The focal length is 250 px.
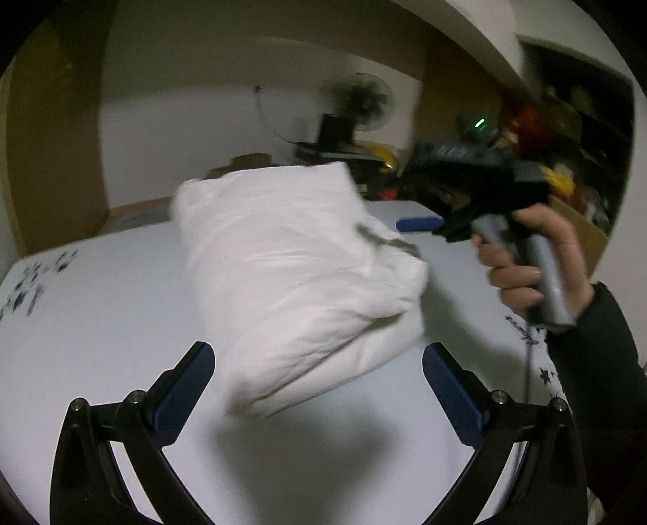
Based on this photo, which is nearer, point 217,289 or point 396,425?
point 396,425

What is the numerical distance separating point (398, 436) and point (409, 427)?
0.019 metres

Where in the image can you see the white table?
(101, 323)

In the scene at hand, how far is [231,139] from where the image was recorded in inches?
57.63

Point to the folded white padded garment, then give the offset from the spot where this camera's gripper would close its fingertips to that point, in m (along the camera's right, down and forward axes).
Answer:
[299, 275], offset (-0.025, -0.024, 0.187)

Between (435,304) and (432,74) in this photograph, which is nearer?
(435,304)

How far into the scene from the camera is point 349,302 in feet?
0.923

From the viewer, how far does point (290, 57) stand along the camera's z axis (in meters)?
1.261

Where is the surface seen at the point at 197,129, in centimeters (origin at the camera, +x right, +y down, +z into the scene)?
(-80.3, -90.5, 131.5)

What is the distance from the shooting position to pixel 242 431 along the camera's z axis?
0.209 m

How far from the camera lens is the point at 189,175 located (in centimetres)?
146.6

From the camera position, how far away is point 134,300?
0.317 m

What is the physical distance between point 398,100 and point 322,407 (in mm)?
2358

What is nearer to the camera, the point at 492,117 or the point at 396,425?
the point at 396,425

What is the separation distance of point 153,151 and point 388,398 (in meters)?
1.793

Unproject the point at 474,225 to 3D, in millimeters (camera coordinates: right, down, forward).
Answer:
(135, -37, 185)

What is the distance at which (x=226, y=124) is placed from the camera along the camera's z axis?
1.385 meters

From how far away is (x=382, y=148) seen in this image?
1.729 metres

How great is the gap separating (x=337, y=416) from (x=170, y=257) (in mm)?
403
